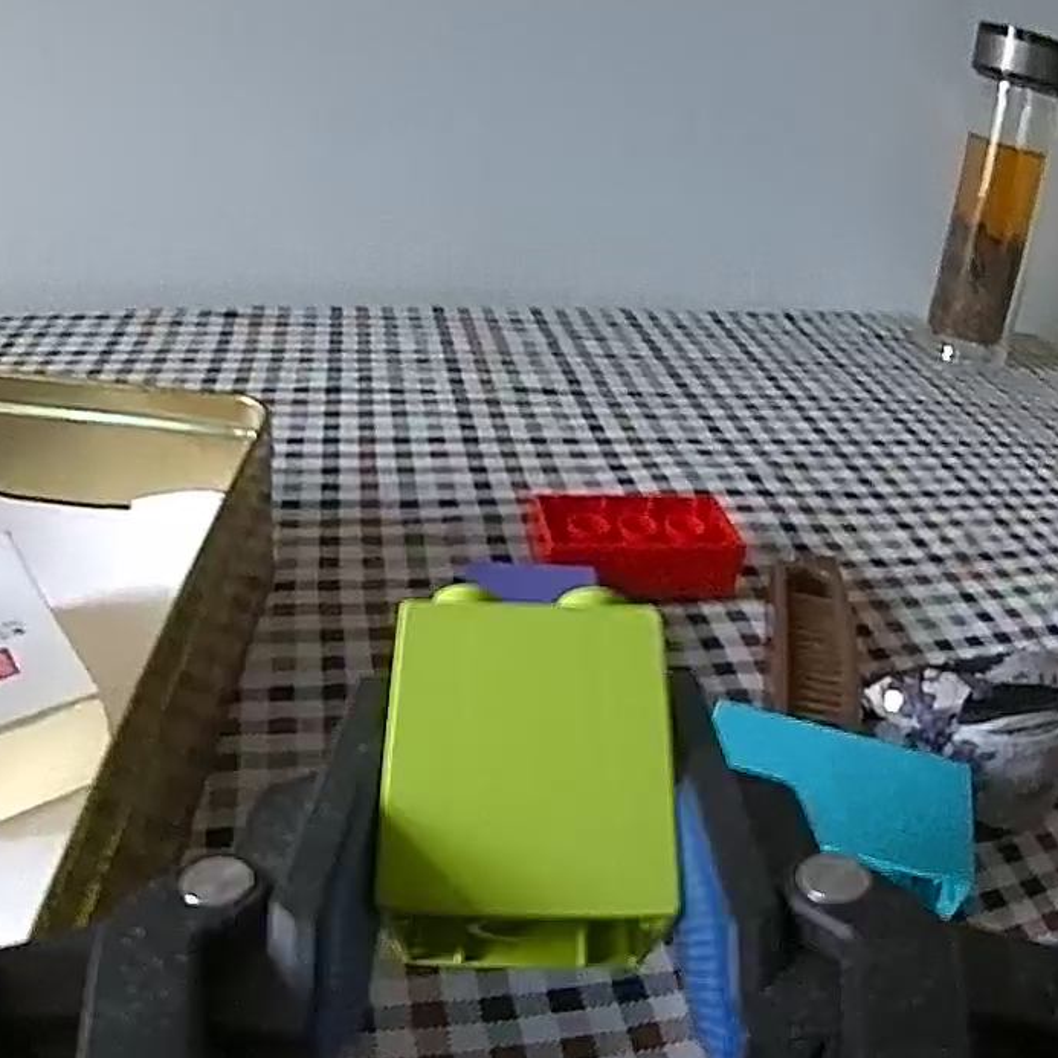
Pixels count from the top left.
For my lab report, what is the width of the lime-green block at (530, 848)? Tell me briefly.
A grasp on the lime-green block at (530, 848) requires a jaw opening of about 3.1 cm.
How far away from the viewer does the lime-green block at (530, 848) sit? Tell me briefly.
The lime-green block at (530, 848) lies at roughly 9.0 cm from the camera.
